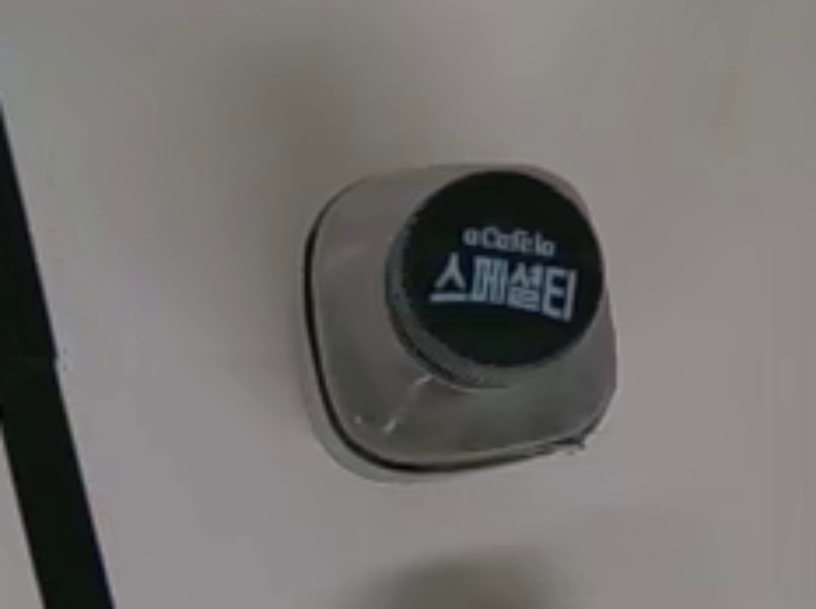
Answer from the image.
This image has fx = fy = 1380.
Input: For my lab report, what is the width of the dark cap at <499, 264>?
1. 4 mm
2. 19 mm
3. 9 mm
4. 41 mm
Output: 4
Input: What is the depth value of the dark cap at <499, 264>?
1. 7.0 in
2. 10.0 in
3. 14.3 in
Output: 2
